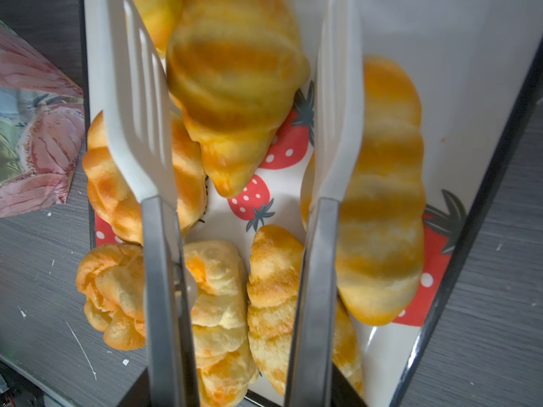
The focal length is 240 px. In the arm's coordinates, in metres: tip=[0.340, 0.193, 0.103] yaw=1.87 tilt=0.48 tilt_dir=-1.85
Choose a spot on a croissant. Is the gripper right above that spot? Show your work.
Croissant: pixel (234, 85)
Spot straight below the gripper: (273, 290)
Error right in the image ≈ -0.018 m
Error up in the image ≈ 0.102 m
Image right, in the arm's axes = (cos(yaw), sin(yaw)) = (cos(1.87), sin(1.87)) = (-0.295, 0.956)
Image up, in the arm's axes = (-sin(yaw), cos(yaw)) = (-0.956, -0.295)
Move = error right * image right + error up * image up = -0.018 * (-0.295, 0.956) + 0.102 * (-0.956, -0.295) = (-0.092, -0.047) m
New position = tip + move = (0.340, 0.193) + (-0.092, -0.047) = (0.248, 0.146) m
Distance to move = sqrt((-0.092)^2 + (-0.047)^2) = 0.103 m
Lined up (within 0.02 m)? 0.103 >= 0.02, so no
